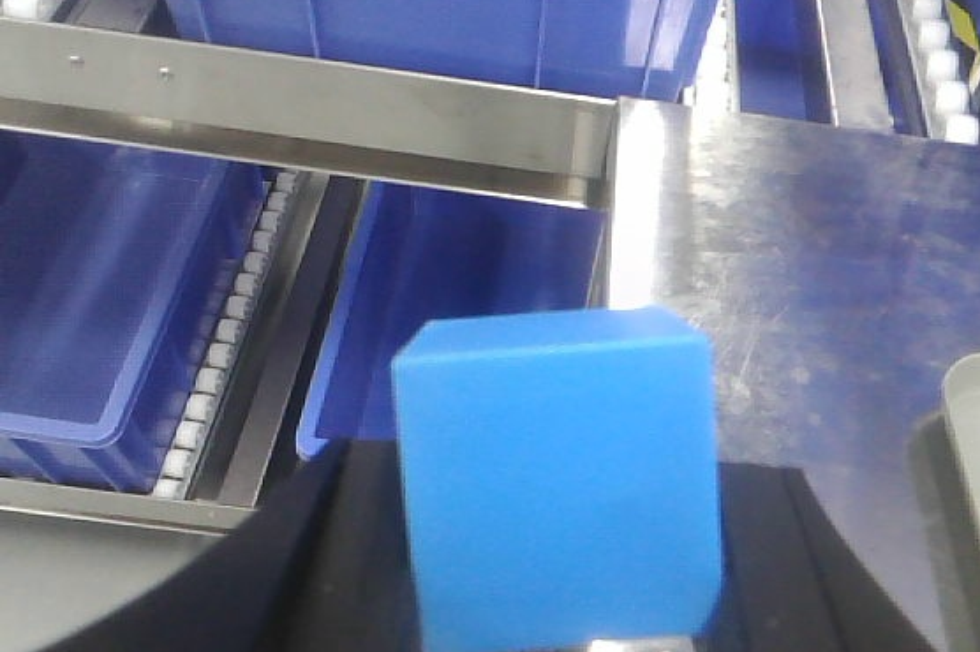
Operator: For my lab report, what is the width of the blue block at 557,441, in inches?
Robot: 1.3
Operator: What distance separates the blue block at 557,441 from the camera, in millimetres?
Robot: 94
